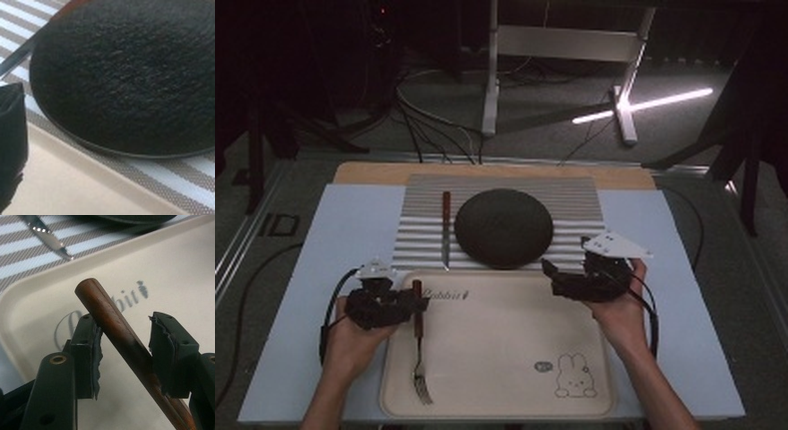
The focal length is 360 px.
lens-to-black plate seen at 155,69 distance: 30.7 cm
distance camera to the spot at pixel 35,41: 35.4 cm
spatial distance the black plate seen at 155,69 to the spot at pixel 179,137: 8.2 cm
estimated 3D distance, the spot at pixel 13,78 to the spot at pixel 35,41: 5.1 cm
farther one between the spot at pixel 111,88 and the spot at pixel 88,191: the spot at pixel 111,88
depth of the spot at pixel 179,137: 24.7 cm
